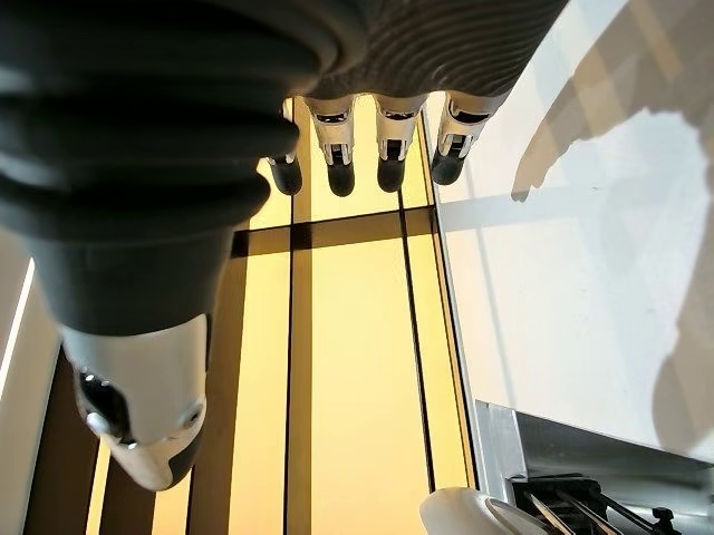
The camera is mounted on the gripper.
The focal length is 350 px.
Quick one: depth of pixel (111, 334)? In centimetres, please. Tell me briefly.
It's roughly 6.1 centimetres from the lens.

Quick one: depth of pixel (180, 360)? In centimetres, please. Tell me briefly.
It's roughly 6.9 centimetres from the lens.

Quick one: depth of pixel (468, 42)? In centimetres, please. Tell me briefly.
It's roughly 7.3 centimetres from the lens.

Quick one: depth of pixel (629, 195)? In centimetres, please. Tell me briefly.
It's roughly 16.2 centimetres from the lens.

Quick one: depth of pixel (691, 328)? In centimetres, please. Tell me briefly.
It's roughly 13.9 centimetres from the lens.

